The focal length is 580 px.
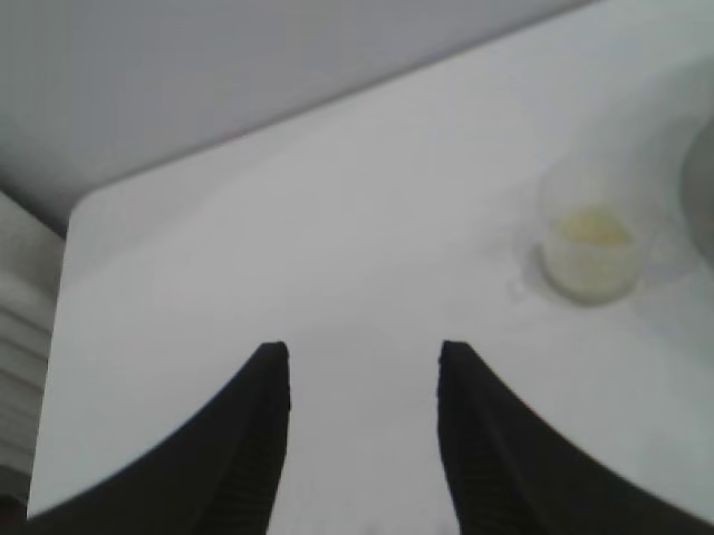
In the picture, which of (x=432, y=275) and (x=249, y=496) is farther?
(x=432, y=275)

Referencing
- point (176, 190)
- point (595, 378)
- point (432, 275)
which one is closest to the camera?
point (595, 378)

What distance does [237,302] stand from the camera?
0.438 m

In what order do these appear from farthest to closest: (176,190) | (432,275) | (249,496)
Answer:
(176,190) → (432,275) → (249,496)

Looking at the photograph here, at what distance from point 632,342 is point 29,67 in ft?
1.605

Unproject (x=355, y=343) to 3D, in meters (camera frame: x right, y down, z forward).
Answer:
(-0.012, 0.070, 0.394)

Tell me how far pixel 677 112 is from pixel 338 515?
37.9cm

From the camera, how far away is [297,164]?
1.652 feet

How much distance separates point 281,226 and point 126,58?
188 millimetres

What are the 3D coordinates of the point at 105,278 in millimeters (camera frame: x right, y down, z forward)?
(-235, 29, 487)

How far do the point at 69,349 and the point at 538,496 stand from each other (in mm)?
477

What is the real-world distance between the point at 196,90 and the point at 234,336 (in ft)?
0.748

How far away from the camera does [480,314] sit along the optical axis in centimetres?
38.2

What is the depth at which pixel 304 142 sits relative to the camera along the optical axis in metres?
0.517

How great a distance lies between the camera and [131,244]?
501 mm

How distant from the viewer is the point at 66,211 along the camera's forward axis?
57.4cm

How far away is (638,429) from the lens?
32.1cm

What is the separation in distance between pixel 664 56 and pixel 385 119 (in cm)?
23.6

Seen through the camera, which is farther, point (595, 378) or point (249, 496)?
point (595, 378)

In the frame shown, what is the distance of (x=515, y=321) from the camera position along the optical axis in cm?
37.4

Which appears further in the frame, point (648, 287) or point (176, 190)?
point (176, 190)

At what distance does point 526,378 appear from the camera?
13.85 inches

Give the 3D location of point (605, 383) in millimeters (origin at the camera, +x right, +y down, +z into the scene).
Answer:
(140, 84, 339)
